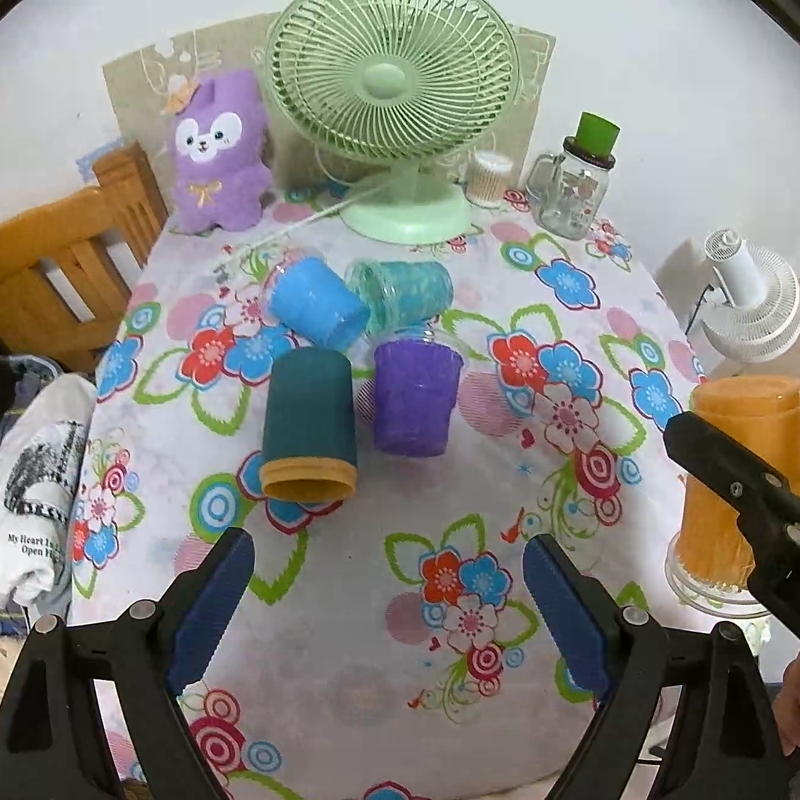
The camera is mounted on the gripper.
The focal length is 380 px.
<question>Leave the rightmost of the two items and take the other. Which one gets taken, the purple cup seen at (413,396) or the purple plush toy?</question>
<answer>the purple plush toy</answer>
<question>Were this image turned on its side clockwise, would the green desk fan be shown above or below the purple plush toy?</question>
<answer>below</answer>
